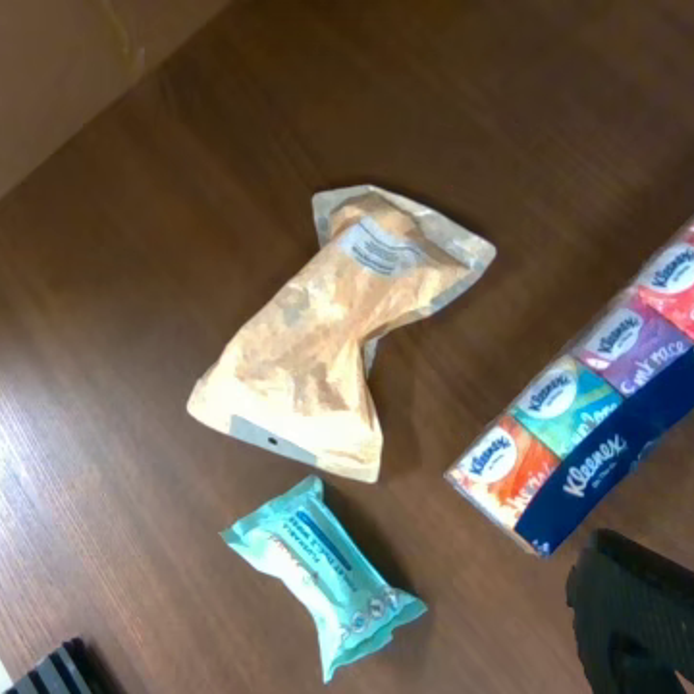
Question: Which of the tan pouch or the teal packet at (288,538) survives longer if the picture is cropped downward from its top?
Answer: the teal packet

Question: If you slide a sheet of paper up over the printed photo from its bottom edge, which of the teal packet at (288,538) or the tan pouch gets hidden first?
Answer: the teal packet

